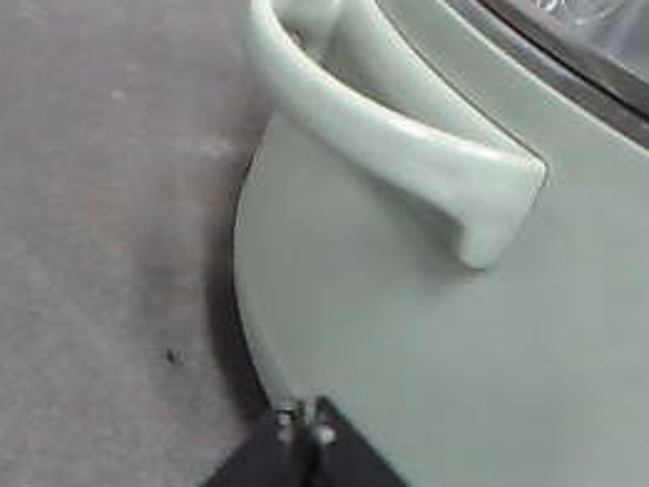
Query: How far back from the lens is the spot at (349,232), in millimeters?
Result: 253 millimeters.
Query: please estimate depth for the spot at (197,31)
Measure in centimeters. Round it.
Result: 47 centimeters.
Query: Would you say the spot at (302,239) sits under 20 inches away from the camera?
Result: Yes.
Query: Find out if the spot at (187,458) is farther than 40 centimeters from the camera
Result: No.
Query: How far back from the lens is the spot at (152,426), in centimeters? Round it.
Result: 29 centimeters.
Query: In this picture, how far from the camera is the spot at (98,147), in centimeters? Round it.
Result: 38 centimeters.
